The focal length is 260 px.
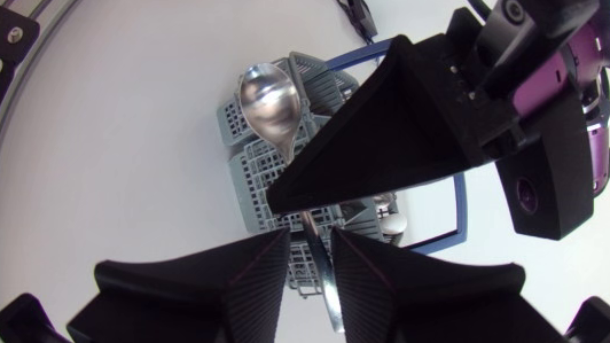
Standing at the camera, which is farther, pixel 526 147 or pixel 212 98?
pixel 212 98

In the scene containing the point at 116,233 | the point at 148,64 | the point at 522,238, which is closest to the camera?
the point at 116,233

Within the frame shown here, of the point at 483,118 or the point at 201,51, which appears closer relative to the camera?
the point at 483,118

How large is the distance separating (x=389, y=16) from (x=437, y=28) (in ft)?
0.837

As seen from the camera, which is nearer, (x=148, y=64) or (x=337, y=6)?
(x=148, y=64)

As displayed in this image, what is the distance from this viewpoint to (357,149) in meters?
0.089

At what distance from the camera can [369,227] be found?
266 millimetres

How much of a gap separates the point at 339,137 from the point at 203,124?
21.6cm

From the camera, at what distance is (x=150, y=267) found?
0.150 feet

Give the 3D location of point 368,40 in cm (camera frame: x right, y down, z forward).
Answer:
(25.8, -53.5, 95.0)

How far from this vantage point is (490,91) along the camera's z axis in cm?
6.6

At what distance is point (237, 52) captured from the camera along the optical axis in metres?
0.334

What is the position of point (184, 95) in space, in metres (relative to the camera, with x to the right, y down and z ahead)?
(-0.130, -0.080, 0.250)

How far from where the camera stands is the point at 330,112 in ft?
0.906

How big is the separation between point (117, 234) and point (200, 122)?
146 mm

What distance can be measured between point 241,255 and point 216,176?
0.212 m

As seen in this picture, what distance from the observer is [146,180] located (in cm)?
19.9

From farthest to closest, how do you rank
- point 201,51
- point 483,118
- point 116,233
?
point 201,51 > point 116,233 > point 483,118

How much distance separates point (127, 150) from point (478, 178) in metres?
0.821

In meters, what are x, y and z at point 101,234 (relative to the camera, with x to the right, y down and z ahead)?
(-0.159, 0.050, 0.154)

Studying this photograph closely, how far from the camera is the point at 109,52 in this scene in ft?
0.592

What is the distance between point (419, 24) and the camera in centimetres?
89.4

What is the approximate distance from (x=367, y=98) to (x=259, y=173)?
170 mm
